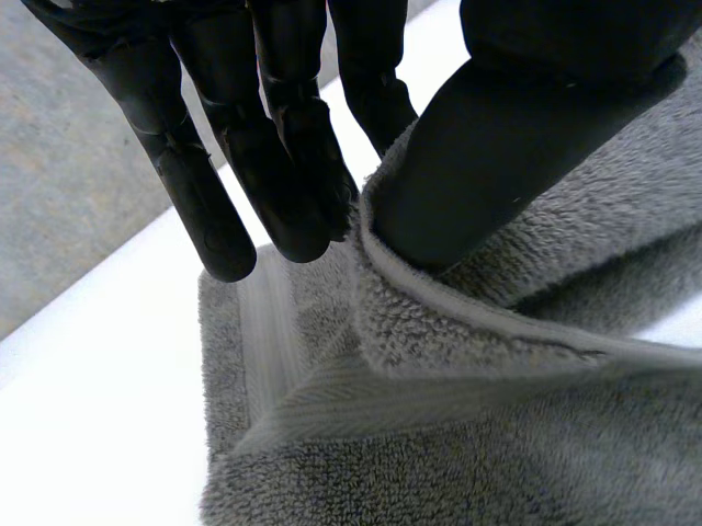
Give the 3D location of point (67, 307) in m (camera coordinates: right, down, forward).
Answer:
(-0.352, 0.051, 0.528)

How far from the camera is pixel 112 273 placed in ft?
1.776

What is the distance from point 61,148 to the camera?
52.6 centimetres

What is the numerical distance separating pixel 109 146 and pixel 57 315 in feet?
0.729

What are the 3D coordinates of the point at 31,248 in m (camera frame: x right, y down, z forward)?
(-0.409, -0.024, 0.543)

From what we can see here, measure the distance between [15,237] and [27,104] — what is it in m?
0.162

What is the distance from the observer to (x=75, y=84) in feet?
1.682

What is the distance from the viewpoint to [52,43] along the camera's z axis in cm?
49.1

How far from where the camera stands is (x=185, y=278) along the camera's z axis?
1.452ft

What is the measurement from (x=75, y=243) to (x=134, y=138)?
0.526 ft

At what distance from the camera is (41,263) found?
1.817 ft

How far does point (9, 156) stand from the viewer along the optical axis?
50.3 cm

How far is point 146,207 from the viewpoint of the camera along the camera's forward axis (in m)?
0.597

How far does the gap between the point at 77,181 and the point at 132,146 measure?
8.1 cm

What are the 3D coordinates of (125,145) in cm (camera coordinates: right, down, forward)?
(-29.7, -15.9, 56.0)

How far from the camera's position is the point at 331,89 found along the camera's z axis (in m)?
0.649

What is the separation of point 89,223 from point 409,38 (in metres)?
0.531

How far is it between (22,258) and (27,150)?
13.6 centimetres
